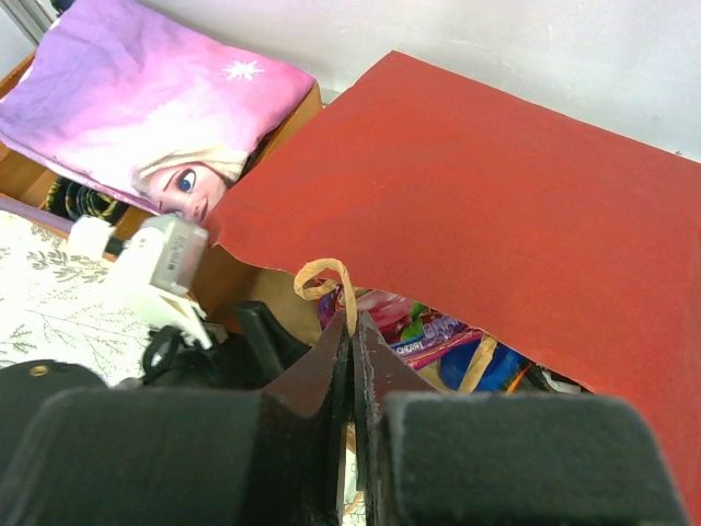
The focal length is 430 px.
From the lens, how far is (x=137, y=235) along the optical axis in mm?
232

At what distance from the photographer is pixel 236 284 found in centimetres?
37.6

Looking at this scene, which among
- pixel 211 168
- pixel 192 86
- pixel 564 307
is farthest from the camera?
pixel 192 86

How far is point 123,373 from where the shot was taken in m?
0.386

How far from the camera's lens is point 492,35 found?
0.398m

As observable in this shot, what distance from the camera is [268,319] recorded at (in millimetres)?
239

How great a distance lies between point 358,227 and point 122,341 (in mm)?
277

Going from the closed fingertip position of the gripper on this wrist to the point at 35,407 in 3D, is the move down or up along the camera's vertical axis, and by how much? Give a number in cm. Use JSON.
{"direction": "down", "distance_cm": 3.1}

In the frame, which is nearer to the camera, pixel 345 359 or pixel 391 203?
pixel 345 359

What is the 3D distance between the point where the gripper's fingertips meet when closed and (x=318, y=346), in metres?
0.042

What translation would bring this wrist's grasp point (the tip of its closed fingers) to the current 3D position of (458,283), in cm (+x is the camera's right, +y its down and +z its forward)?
(6.0, -1.0, 9.4)

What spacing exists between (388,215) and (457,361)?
13.6 centimetres

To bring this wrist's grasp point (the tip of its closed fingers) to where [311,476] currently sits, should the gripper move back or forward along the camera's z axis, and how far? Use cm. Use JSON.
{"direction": "back", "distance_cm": 9.4}

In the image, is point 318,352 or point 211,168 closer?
point 318,352

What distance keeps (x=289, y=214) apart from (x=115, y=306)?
255 mm

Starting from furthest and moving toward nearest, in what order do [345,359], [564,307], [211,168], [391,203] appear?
[211,168]
[391,203]
[564,307]
[345,359]

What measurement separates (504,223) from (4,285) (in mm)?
480

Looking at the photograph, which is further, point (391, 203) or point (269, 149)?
point (269, 149)

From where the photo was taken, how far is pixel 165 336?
249 millimetres

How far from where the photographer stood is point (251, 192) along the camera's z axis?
27.5cm

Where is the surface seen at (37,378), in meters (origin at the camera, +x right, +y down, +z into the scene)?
(-0.119, 0.041, 0.159)

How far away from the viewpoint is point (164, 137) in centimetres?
38.1

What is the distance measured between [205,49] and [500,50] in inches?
11.80

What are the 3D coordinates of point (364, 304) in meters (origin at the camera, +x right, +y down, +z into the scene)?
(0.008, 0.030, 0.357)

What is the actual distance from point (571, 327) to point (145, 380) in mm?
241

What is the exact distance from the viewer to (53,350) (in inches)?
15.69

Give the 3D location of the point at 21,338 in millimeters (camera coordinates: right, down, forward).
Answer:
(-319, 67, 405)
